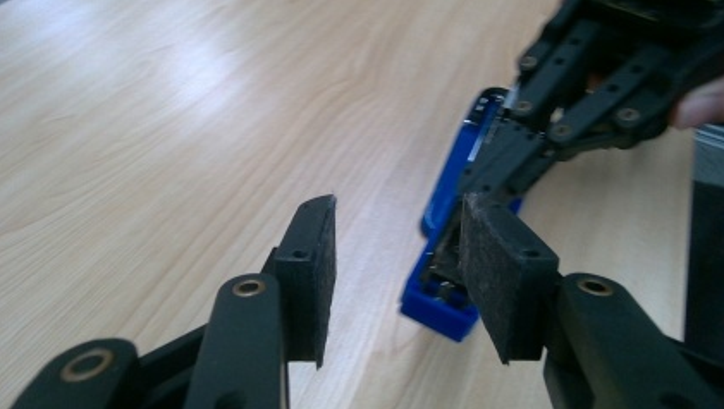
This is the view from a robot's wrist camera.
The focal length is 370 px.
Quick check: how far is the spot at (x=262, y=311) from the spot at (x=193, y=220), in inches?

Approx. 7.3in

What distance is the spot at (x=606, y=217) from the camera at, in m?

Approx. 0.231m

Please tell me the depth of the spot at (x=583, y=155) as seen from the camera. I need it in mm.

Approx. 258mm

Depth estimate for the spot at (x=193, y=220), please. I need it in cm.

Approx. 22.7cm

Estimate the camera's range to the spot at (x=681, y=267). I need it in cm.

Approx. 21.3cm

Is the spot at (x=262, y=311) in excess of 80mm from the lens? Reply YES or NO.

NO

